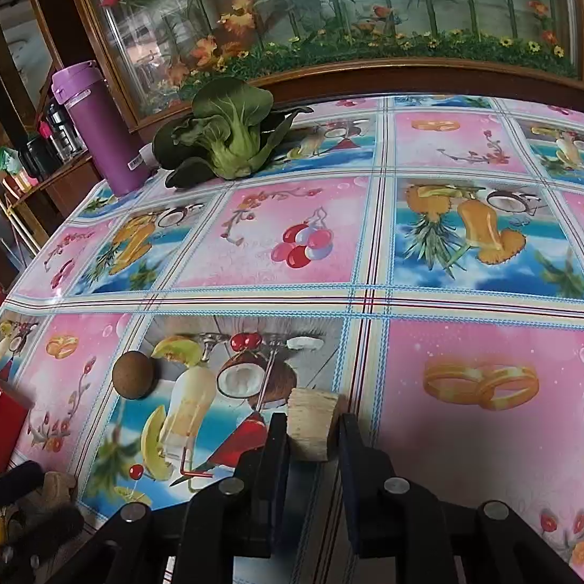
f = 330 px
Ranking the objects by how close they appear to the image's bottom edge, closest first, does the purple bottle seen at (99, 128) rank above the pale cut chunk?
no

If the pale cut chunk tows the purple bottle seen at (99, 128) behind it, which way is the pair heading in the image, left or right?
right

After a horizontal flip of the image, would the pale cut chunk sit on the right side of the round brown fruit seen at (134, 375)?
no

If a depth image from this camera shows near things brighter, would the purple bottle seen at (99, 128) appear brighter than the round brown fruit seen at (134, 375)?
no

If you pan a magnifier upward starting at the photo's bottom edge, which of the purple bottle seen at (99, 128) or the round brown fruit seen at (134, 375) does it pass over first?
the round brown fruit

